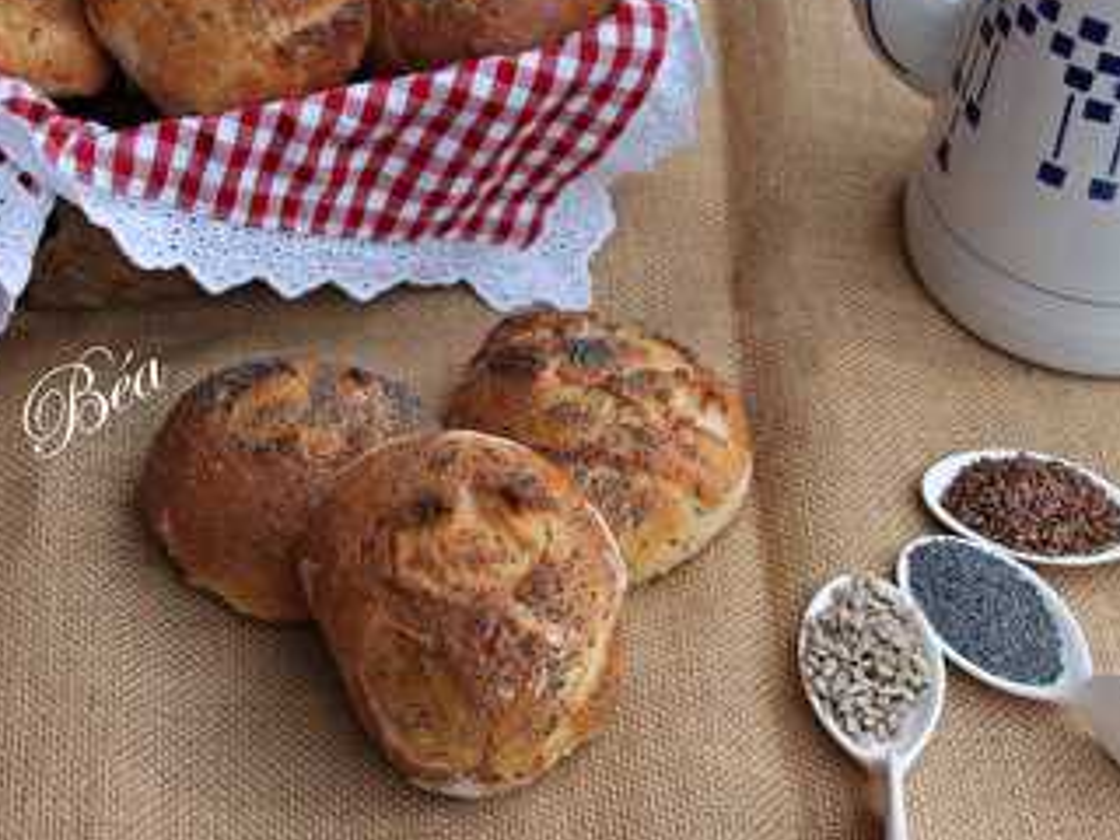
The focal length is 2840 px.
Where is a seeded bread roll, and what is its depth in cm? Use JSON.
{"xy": [467, 610], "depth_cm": 83.8}
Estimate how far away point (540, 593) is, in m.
0.84
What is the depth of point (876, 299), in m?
1.02
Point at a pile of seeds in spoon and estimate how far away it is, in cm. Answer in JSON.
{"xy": [1037, 505], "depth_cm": 94.1}
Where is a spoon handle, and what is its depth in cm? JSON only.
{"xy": [894, 820], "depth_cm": 85.7}
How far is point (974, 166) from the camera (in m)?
0.95
